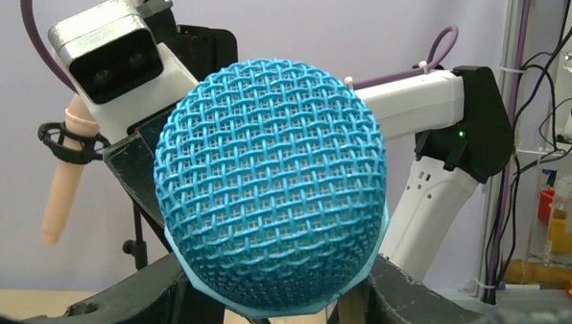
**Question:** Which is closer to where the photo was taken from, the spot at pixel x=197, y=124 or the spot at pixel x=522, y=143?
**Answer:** spot at pixel x=197, y=124

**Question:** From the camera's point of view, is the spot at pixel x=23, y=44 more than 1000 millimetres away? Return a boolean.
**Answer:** False

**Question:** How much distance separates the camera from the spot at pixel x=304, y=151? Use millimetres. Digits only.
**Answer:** 92

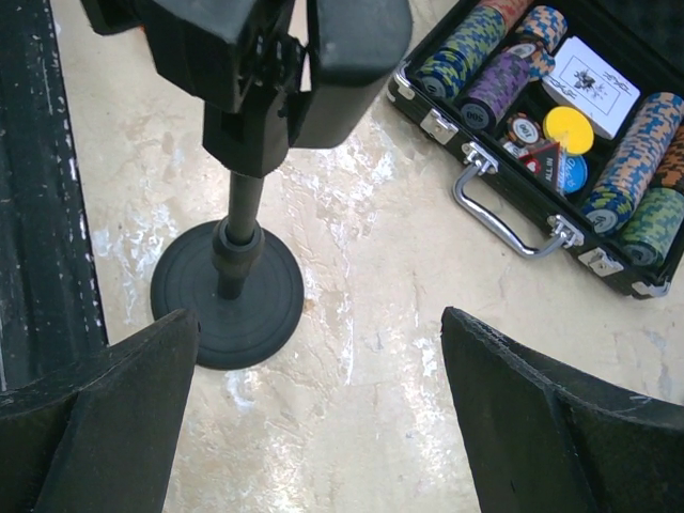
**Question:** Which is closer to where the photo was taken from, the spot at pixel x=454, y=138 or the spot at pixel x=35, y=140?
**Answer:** spot at pixel x=35, y=140

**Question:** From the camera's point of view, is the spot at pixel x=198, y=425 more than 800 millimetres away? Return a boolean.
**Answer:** False

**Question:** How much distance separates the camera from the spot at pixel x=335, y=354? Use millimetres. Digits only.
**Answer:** 350

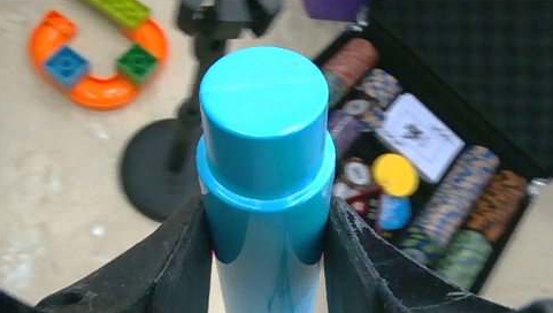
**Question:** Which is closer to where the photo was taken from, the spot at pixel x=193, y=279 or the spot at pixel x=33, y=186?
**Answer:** spot at pixel x=193, y=279

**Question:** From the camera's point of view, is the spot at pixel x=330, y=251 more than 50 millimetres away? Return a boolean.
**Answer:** True

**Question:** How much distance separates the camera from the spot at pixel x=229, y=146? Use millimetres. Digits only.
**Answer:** 95

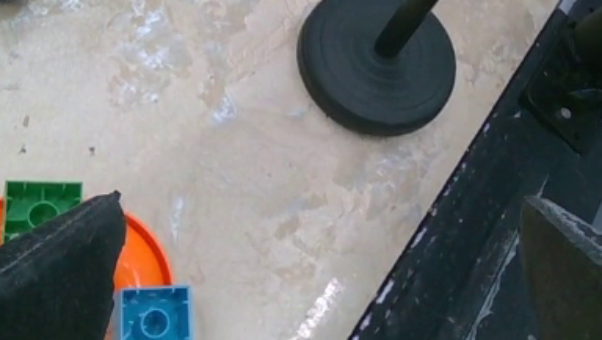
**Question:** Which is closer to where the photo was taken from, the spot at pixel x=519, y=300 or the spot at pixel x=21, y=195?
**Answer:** spot at pixel x=21, y=195

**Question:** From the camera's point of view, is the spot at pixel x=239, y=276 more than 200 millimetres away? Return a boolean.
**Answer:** True

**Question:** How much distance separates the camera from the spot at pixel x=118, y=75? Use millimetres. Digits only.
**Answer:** 382

